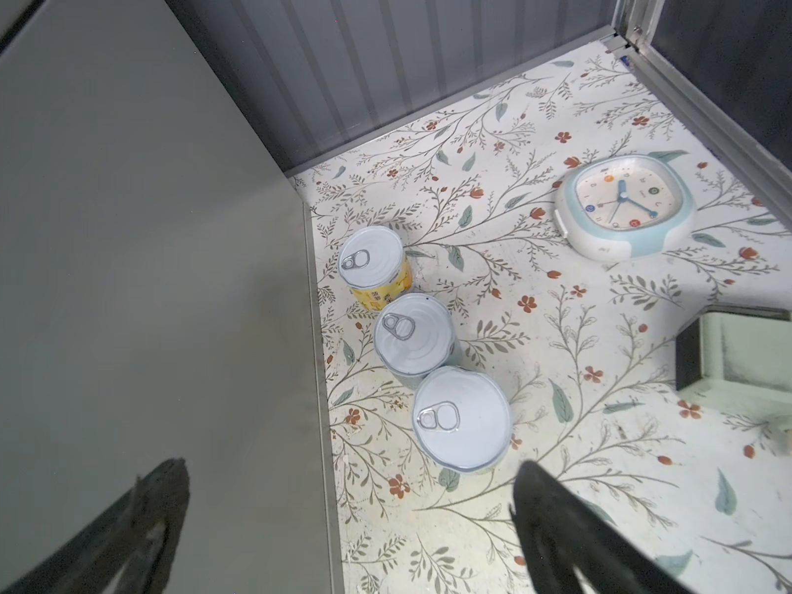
Operator: Does the clock at (x=625, y=206) sit on the left-hand side of the gripper in this picture?
Robot: nope
Operator: Report the distance the clock at (x=625, y=206) lies ahead of the fingertips along the gripper's heading. (in m) Number only.
Robot: 0.250
Operator: in gripper frame, up/down to the clock at (x=625, y=206) in m? Number only. Count up as positive.
Robot: 0.012
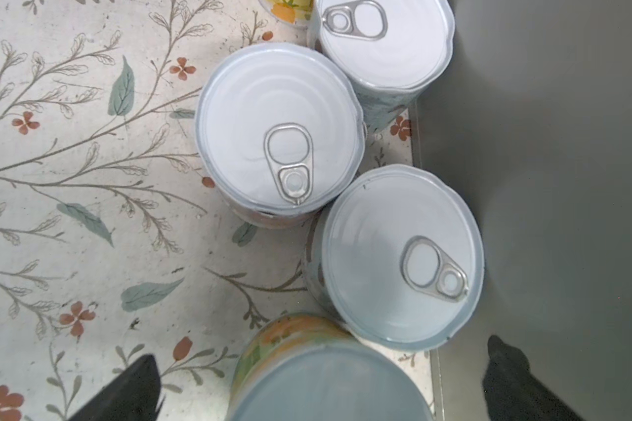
Operator: in gripper frame, up/down to the orange-labelled can at (x=324, y=415) in m? Number only. Positive means up.
Robot: -0.020
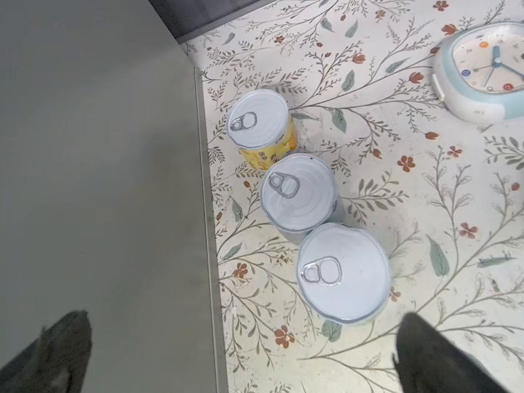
Operator: in gripper frame, up/down to the clock at (x=498, y=72) in m? Number only. Use signs: + is up.
Robot: 0.014
